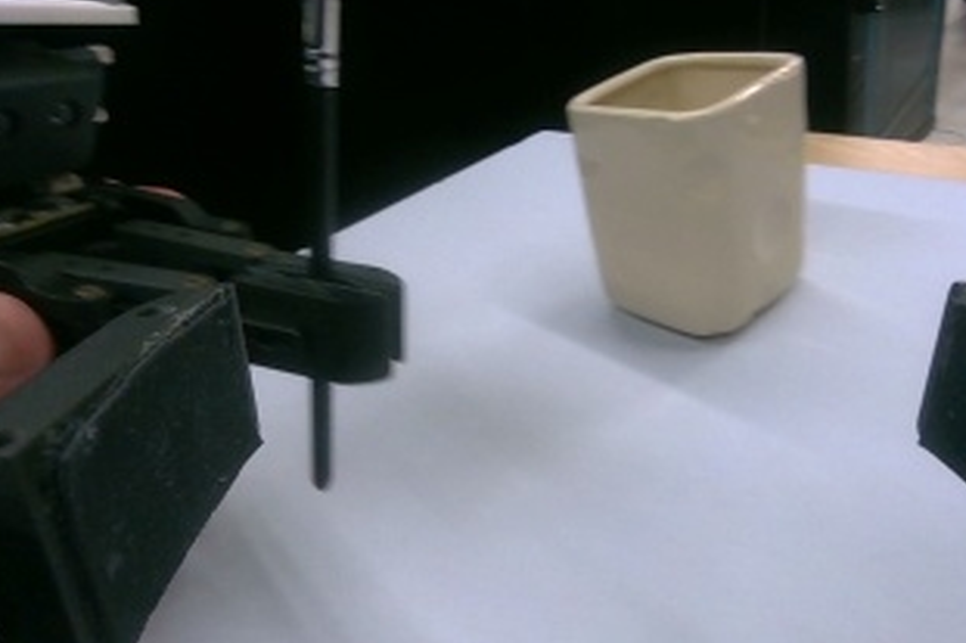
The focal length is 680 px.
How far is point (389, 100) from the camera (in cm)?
100.0
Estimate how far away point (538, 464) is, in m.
0.27
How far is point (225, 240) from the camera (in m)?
0.19
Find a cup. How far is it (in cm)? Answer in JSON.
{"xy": [688, 128], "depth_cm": 25.3}
